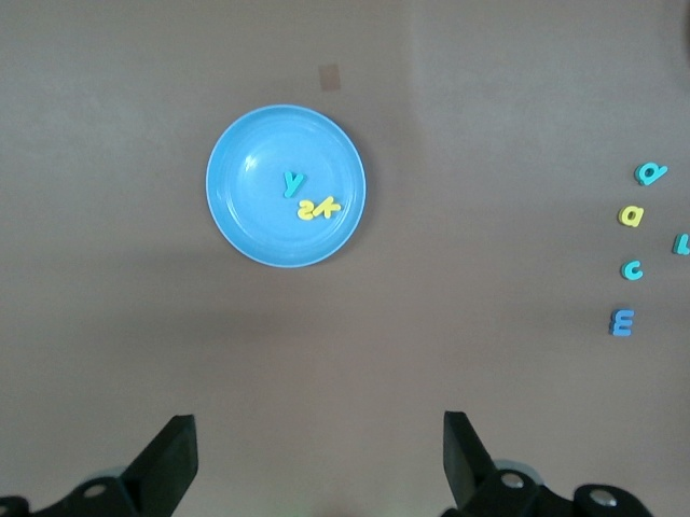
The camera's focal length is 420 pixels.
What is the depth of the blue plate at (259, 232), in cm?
51.6
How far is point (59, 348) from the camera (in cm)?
59.1
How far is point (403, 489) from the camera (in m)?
0.625
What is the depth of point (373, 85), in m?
0.508
